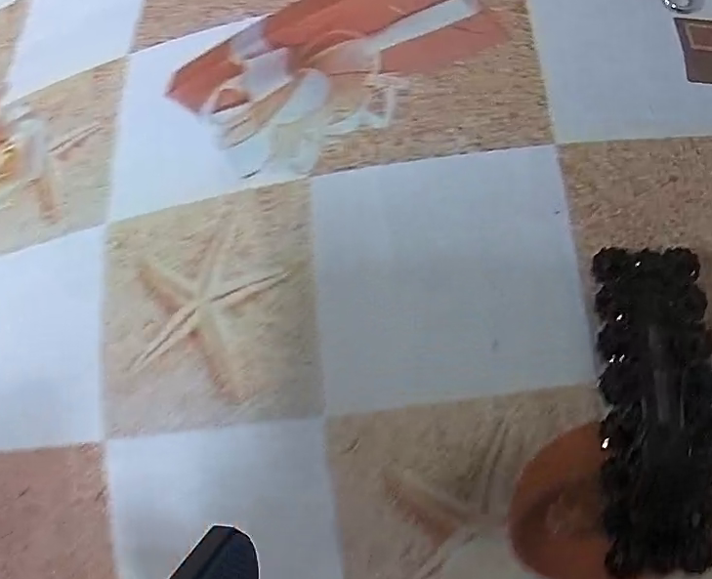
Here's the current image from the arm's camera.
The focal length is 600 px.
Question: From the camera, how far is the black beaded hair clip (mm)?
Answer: 120 millimetres, roughly.

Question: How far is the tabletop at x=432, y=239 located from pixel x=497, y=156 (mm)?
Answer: ~29 millimetres

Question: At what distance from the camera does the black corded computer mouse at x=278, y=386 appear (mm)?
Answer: I don't see any black corded computer mouse in this image.

